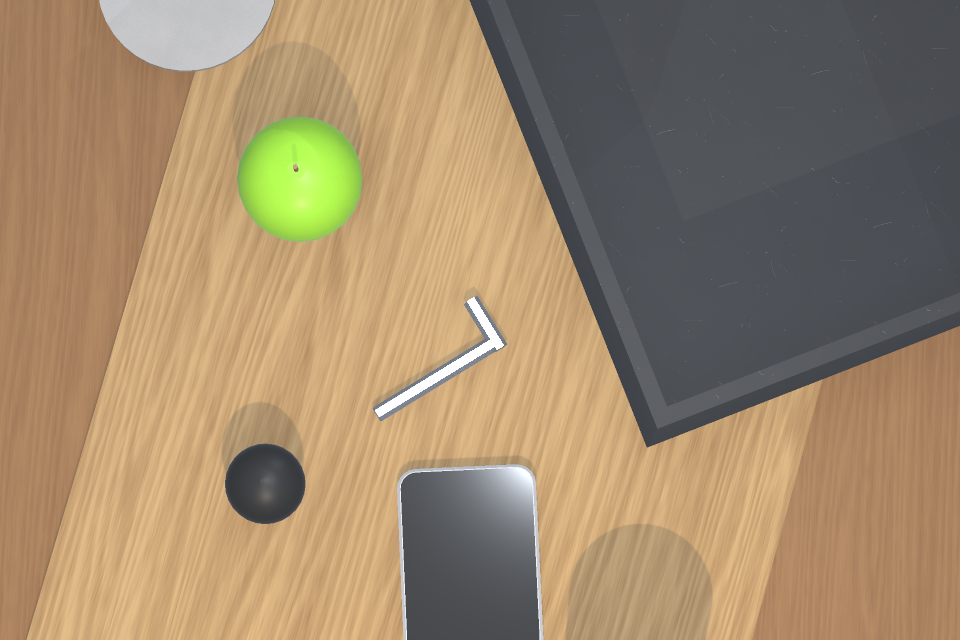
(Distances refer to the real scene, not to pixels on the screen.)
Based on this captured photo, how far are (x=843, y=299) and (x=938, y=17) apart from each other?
16.4cm

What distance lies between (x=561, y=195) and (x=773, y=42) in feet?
0.60

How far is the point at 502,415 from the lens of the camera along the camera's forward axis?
1758mm

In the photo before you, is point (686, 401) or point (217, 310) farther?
point (217, 310)

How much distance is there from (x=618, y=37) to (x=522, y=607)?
0.32m

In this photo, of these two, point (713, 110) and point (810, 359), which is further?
point (713, 110)

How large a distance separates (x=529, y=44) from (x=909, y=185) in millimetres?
221

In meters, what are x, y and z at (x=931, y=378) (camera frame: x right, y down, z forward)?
(0.244, 0.032, 1.761)

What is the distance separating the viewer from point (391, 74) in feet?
5.84

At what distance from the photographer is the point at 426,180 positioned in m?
1.77

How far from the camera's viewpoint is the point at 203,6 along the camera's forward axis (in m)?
1.78

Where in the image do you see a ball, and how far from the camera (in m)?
(265, 483), 1.711 m

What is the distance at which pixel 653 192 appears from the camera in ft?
5.80

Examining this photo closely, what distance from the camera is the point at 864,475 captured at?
1755 mm

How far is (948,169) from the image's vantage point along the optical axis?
5.804 ft

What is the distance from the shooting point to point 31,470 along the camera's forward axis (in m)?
1.76

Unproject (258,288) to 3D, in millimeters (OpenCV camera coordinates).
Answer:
(-120, -17, 1767)
